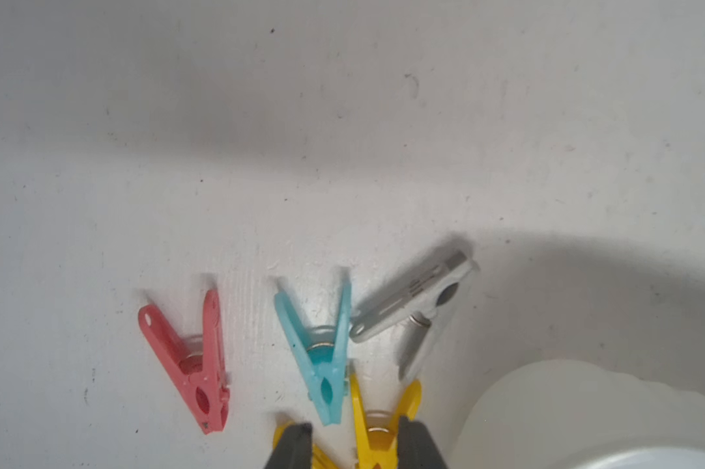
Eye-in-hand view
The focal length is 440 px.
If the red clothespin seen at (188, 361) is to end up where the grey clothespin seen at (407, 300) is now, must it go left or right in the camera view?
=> Right.
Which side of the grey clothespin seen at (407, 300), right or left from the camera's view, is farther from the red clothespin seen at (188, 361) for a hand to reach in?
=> Right.
